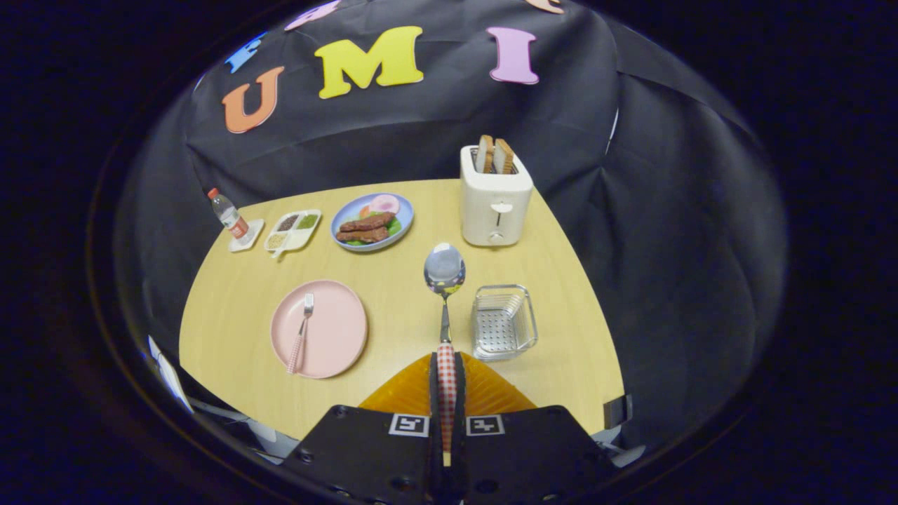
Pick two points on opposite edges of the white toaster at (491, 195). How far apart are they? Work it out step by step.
True size: about 12.1 cm
Edge pixels: (461, 195), (530, 195)
Apparent size = 530 - 461 = 69 px
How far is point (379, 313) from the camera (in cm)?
36.7
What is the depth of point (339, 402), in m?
0.239
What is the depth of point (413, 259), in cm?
45.2
